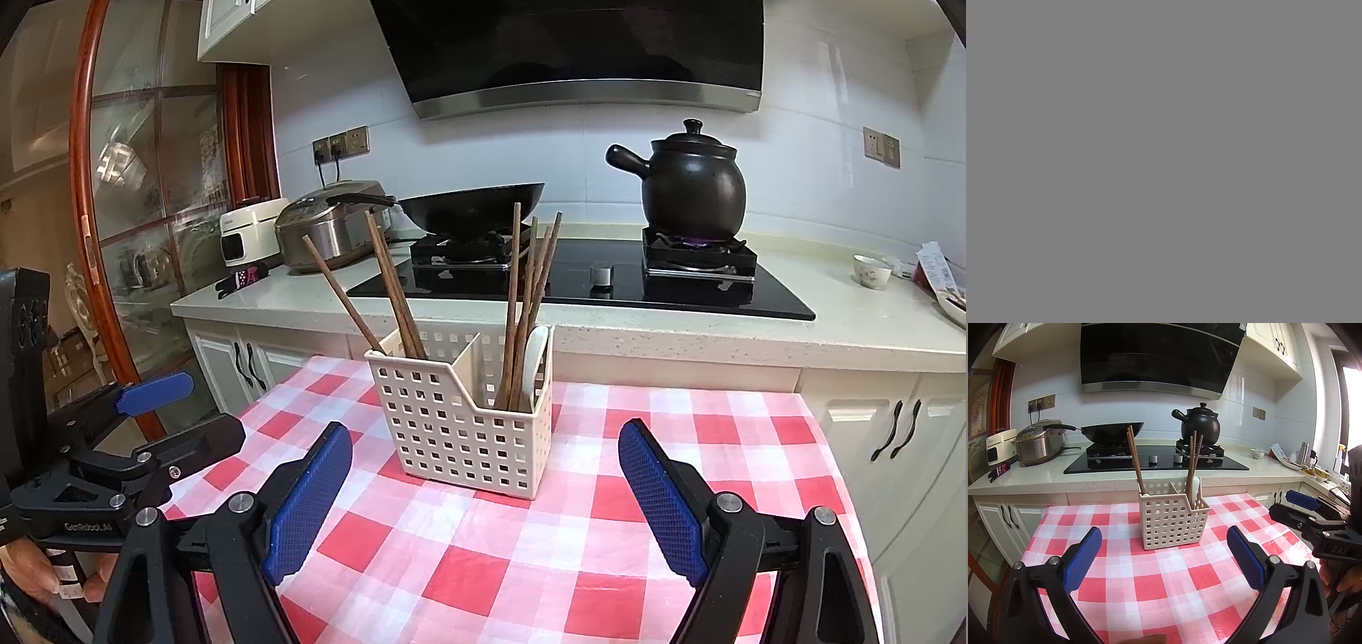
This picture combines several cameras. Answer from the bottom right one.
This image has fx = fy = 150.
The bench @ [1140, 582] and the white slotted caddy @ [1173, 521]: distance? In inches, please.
Roughly 5.6 in.
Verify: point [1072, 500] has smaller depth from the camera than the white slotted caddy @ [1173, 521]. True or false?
False.
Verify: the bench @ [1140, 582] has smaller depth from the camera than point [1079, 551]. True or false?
False.
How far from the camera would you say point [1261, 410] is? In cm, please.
Roughly 107.1 cm.
